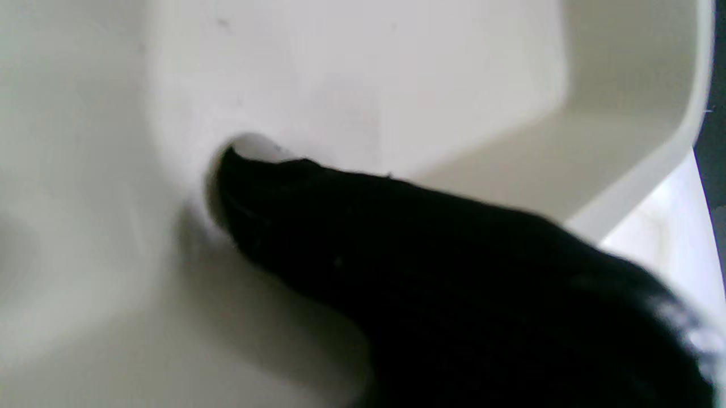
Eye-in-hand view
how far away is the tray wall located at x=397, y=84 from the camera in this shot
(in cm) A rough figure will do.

15 centimeters.

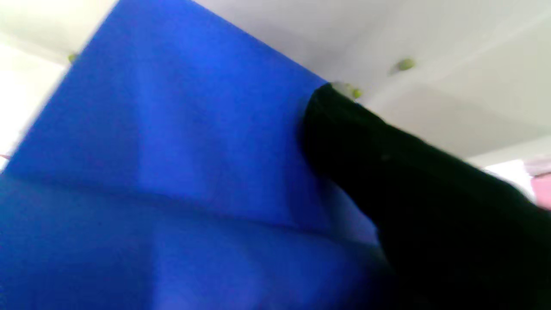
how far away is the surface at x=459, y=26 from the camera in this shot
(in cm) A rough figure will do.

8 centimeters.

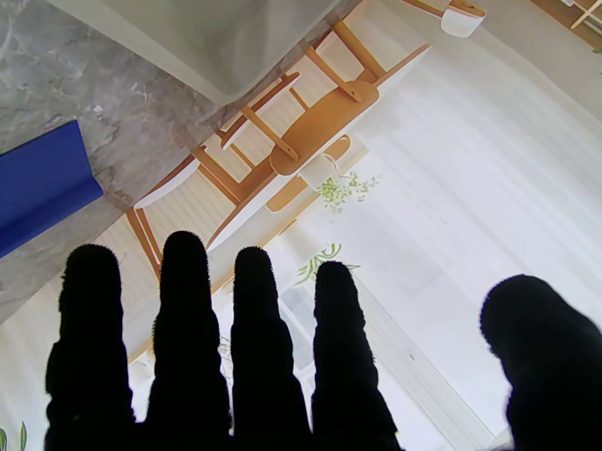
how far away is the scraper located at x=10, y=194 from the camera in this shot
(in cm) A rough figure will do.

24 centimeters.

